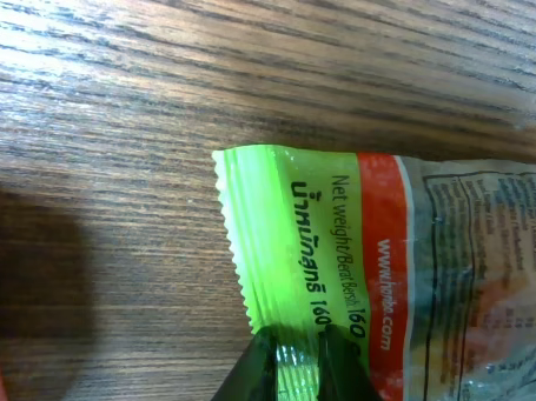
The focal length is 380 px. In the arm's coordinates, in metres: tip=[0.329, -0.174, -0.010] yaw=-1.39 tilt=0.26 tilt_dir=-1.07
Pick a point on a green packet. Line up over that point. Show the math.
Green packet: pixel (476, 264)
Spot straight below the gripper: (296, 347)
Gap right in the picture: about 0.039 m
Gap up in the picture: about 0.024 m
Picture right, in the arm's axes = (cos(yaw), sin(yaw)) = (cos(-1.39), sin(-1.39)) = (0.180, -0.984)
Picture up, in the arm's axes = (-sin(yaw), cos(yaw)) = (0.984, 0.180)
Move = gap right * picture right + gap up * picture up = 0.039 * (0.180, -0.984) + 0.024 * (0.984, 0.180) = (0.031, -0.034) m
Target = tip + move = (0.329, -0.174) + (0.031, -0.034) = (0.360, -0.208) m
Length of the move = sqrt(0.031^2 + (-0.034)^2) = 0.046 m
Already lined up (within 0.02 m)? 0.046 >= 0.02, so no
